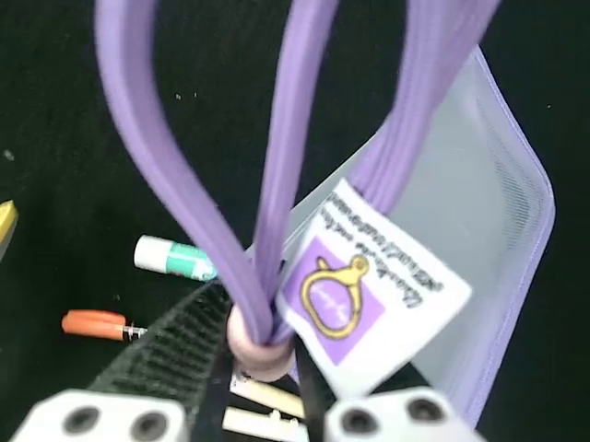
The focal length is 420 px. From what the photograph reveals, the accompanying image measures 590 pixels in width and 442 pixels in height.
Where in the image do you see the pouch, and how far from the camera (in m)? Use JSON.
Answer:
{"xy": [483, 222], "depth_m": 0.283}

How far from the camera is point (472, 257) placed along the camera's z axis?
0.28m

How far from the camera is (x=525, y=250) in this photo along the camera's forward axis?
282mm

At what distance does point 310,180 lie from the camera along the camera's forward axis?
0.29 meters

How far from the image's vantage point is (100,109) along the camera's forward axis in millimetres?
289

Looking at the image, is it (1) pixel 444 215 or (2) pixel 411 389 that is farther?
(1) pixel 444 215

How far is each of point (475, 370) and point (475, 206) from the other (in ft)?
0.36

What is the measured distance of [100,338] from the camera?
286 millimetres

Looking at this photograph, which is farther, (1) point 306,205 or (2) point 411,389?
(1) point 306,205

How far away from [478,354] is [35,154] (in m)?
0.33

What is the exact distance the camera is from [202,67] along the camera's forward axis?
0.948 feet

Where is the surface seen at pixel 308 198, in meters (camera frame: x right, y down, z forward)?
(0.013, -0.011, 0.285)

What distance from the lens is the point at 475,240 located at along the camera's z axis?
283 millimetres

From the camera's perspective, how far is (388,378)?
0.09m

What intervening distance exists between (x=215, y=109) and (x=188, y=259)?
10.4 centimetres

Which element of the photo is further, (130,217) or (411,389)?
(130,217)

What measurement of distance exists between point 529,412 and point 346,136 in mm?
223

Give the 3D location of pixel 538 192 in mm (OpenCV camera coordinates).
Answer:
(168, -15, 283)

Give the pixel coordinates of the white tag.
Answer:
(369,286)
